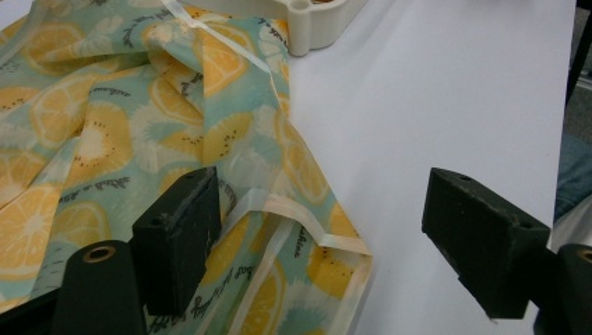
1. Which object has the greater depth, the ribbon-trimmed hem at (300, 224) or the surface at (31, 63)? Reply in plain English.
Ranking the ribbon-trimmed hem at (300, 224) and the surface at (31, 63) by depth, the farther comes out as the surface at (31, 63).
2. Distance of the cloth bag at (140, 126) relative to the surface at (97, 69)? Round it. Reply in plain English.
Measured in 3D, the distance from the surface at (97, 69) to the cloth bag at (140, 126) is 7 centimeters.
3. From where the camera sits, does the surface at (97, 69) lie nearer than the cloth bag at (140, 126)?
No.
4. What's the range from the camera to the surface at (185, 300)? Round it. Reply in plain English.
Measured from the camera, the surface at (185, 300) is 7 centimeters away.
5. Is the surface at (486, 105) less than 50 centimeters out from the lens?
Yes.
